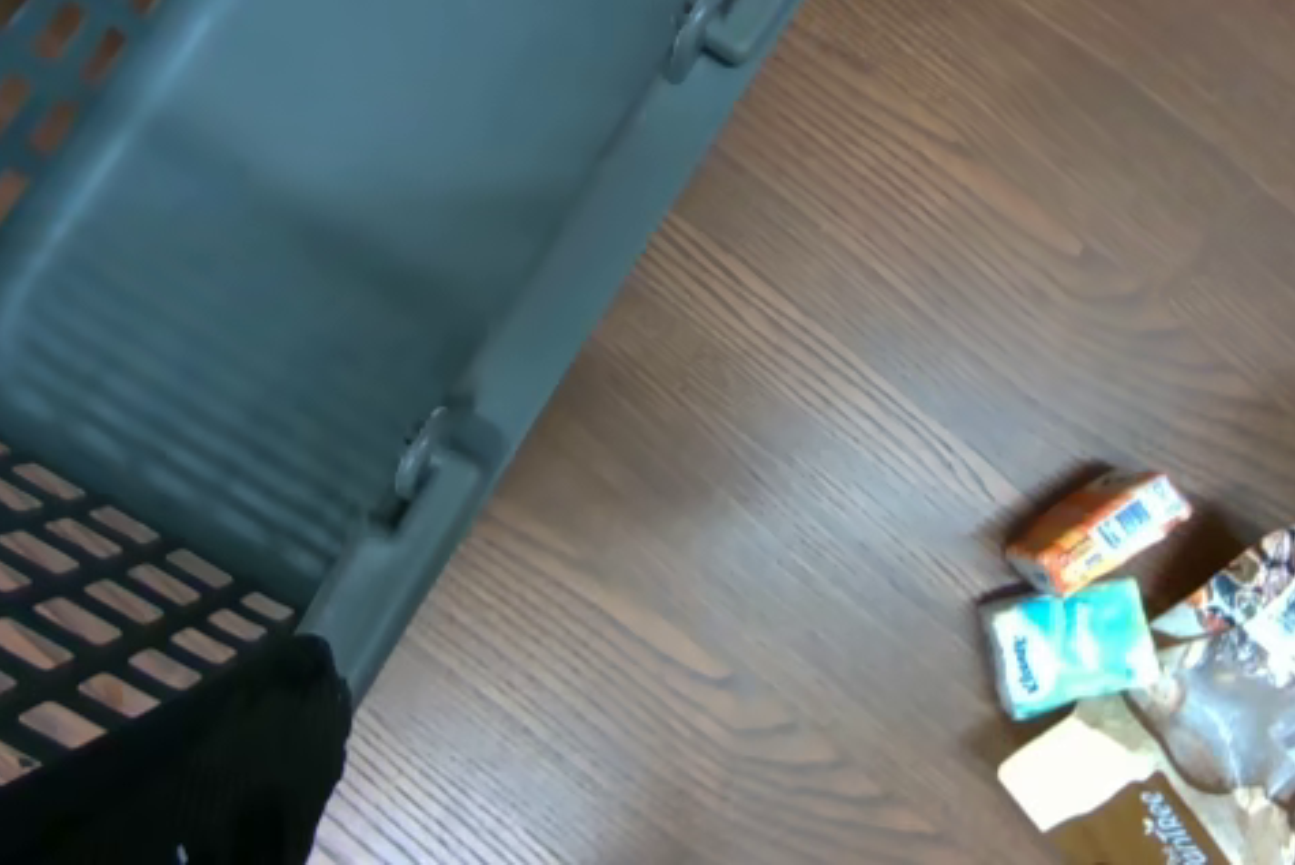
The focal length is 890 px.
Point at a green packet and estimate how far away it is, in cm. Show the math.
Position in the image: (1070, 645)
Opposite edges: (997, 663), (1145, 626)
Apparent size = sqrt((1145 - 997)^2 + (663 - 626)^2) = 153 px
Physical size ≈ 7.5 cm
Depth = focal length * physical size / apparent size = 890 * 7.5 / 153 = 43.6 cm
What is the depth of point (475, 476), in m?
0.165
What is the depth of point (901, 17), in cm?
46.2
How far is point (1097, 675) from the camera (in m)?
0.425
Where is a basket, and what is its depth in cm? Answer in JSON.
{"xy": [314, 113], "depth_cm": 40.7}
